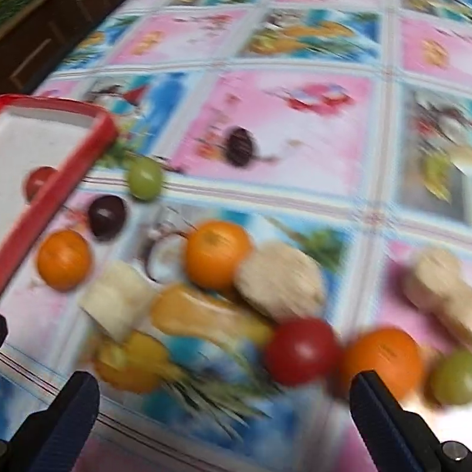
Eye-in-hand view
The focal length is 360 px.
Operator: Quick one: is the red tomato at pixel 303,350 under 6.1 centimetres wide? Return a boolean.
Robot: true
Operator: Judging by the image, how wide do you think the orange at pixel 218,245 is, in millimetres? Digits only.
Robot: 27
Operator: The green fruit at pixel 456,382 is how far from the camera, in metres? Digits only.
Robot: 0.119
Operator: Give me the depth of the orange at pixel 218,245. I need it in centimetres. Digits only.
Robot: 16.4
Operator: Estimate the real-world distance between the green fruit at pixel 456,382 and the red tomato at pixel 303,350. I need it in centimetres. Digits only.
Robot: 6.6
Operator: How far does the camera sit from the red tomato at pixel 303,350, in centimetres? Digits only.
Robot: 13.6
